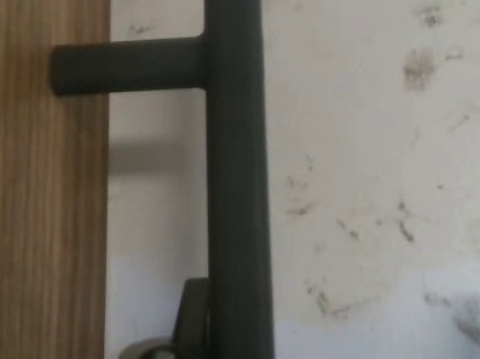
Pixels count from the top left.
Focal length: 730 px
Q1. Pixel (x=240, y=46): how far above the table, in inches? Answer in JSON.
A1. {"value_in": 2.7}

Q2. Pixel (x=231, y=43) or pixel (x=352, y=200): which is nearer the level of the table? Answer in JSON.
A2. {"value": "pixel (x=352, y=200)"}

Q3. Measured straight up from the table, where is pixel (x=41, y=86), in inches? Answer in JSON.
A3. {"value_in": 2.9}

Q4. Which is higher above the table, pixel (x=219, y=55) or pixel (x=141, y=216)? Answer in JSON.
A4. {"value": "pixel (x=219, y=55)"}

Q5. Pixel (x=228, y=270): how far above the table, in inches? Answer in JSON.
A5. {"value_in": 2.6}

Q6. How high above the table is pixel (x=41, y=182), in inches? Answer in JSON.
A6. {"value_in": 2.8}

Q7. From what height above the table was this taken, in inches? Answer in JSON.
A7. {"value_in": 9.4}

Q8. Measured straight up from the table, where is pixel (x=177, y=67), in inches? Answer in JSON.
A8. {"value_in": 2.6}

